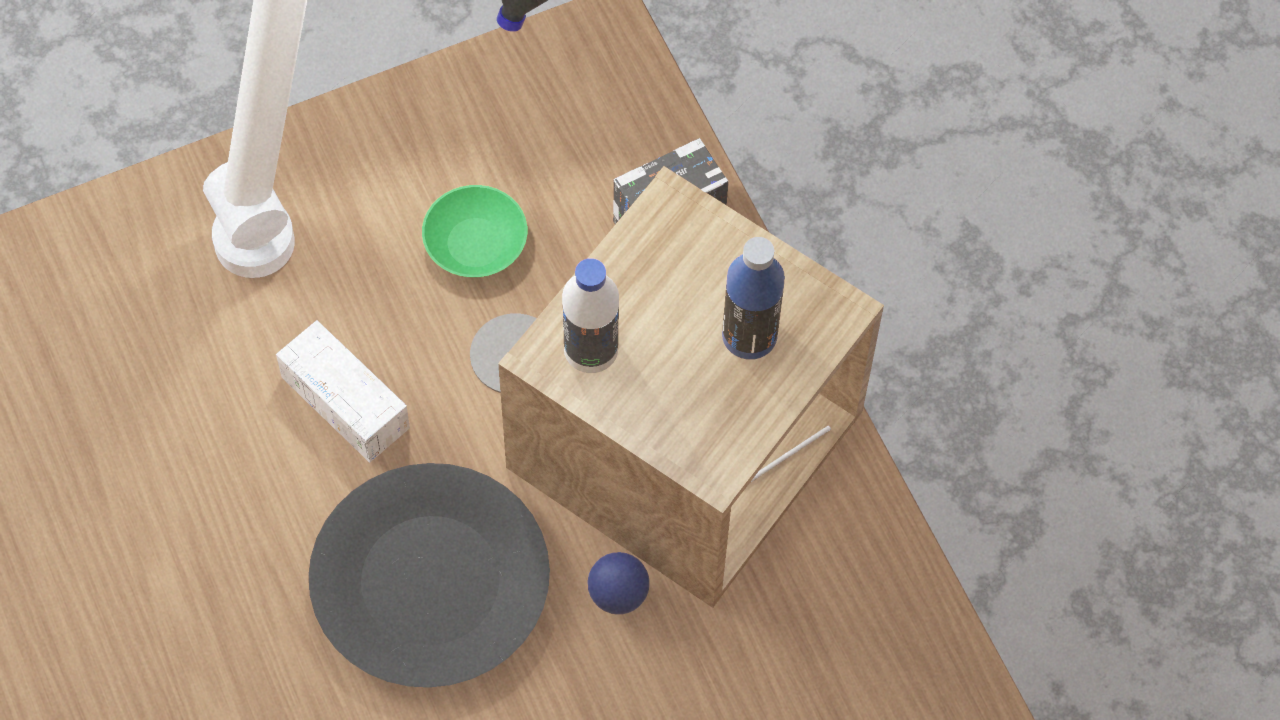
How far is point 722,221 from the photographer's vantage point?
2.865 metres

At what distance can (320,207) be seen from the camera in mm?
3165

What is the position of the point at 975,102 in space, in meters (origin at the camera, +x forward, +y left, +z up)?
(4.192, -0.516, 0.396)

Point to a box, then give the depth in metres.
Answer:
(343, 391), 2.994 metres

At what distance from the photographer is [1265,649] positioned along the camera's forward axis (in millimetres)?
3801

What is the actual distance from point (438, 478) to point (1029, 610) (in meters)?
1.150

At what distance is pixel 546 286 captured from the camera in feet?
10.245

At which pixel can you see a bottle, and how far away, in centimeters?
[590, 318], 267.8 centimeters

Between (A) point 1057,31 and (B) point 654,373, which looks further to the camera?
(A) point 1057,31

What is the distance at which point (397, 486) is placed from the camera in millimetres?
2991

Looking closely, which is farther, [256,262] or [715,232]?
[256,262]

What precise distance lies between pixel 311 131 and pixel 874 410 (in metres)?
1.097

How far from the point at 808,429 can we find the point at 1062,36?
1.430m

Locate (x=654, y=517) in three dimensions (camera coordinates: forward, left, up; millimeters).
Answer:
(2848, -15, -165)

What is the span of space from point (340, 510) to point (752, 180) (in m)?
1.329

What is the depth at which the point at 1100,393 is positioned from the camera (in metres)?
3.974

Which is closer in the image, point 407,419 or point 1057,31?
point 407,419

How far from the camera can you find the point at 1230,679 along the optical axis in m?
3.780

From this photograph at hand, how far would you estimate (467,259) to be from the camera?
3.132m
